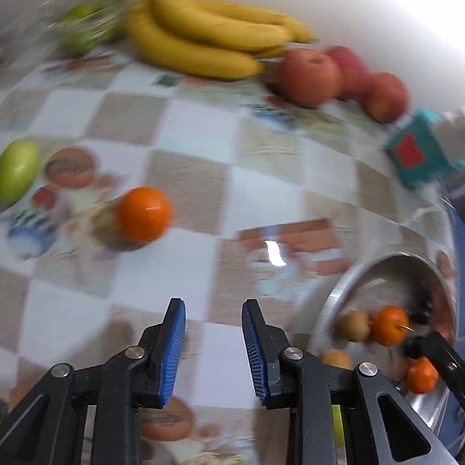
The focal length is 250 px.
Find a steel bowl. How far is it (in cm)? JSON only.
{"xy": [397, 275], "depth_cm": 19.3}
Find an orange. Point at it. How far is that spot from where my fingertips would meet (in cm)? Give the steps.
Where the fingertips would meet: at (210, 304), depth ≈ 13.1 cm
Orange: at (144, 212), depth ≈ 14.6 cm
Ahead = object depth − fingertip depth = 14.6 − 13.1 = 1.5 cm
Right of the fingertips ≈ -3.9 cm
Down from the fingertips ≈ -5.1 cm
Distance = √(ahead² + right² + down²) = √(1.5² + (-3.9)² + (-5.1)²) = 6.6 cm
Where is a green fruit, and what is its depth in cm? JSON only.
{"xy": [17, 165], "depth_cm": 14.0}
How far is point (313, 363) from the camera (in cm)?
7.1
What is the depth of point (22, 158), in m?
0.142
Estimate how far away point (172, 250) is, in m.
0.175
